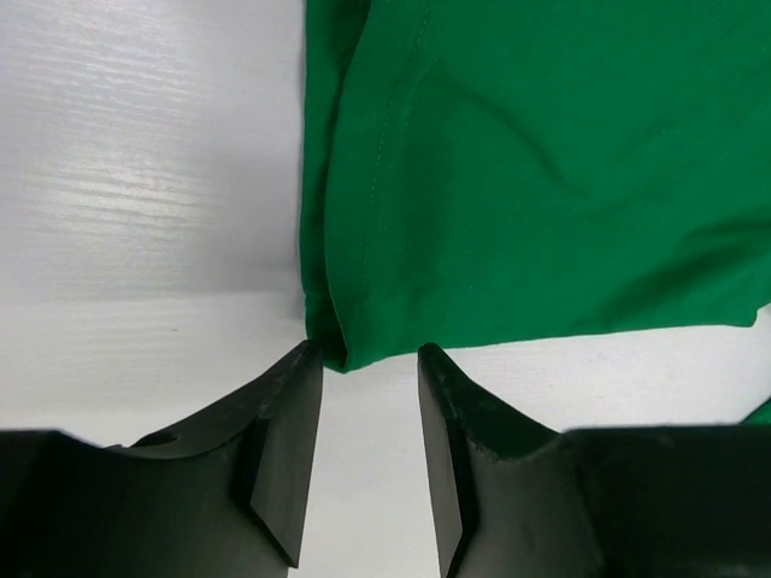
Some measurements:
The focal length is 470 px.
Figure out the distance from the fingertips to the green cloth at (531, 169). My estimate: 3.2 in.
